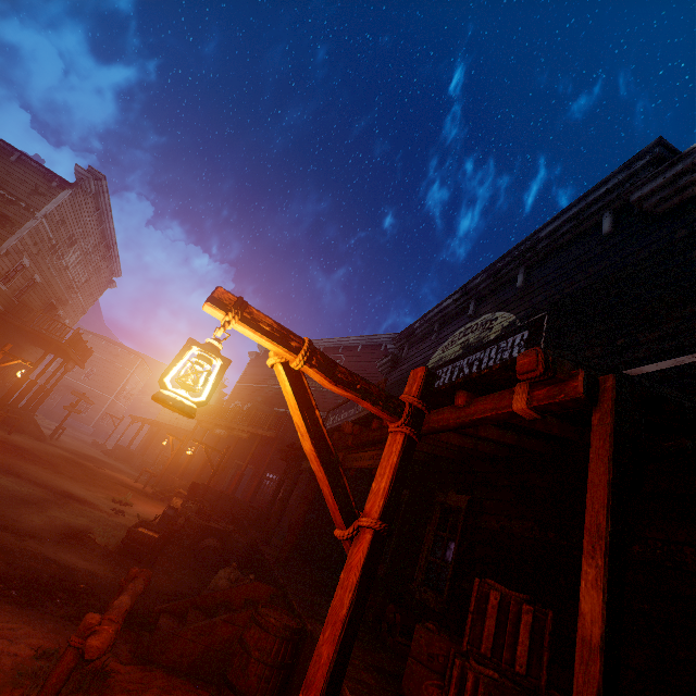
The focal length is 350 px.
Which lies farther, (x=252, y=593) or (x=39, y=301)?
(x=39, y=301)

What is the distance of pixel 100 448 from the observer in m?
32.6

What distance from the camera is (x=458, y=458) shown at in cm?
640

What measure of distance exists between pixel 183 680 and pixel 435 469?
500 cm

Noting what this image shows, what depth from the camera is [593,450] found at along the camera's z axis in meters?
2.21

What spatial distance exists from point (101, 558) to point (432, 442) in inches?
264

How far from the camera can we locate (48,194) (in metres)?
16.6

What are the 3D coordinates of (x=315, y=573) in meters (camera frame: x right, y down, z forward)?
(-0.77, 5.43, 8.38)

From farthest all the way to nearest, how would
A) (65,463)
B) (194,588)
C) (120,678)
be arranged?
1. (65,463)
2. (194,588)
3. (120,678)

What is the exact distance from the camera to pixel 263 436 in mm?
19109

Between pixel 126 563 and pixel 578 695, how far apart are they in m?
8.17

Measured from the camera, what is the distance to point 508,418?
9.54ft

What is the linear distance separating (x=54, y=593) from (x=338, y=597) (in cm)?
521

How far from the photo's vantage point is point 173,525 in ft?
25.3

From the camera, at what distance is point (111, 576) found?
6102mm

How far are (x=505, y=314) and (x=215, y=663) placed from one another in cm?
765

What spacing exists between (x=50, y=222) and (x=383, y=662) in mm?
22246

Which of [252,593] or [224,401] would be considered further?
[224,401]

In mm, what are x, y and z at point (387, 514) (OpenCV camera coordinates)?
(248, 1043, 2174)

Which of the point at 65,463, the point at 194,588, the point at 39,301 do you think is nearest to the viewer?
the point at 194,588

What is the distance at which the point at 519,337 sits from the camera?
677 cm

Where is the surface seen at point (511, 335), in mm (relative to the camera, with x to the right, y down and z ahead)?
(3303, -252, 7023)

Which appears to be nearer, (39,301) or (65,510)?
(65,510)
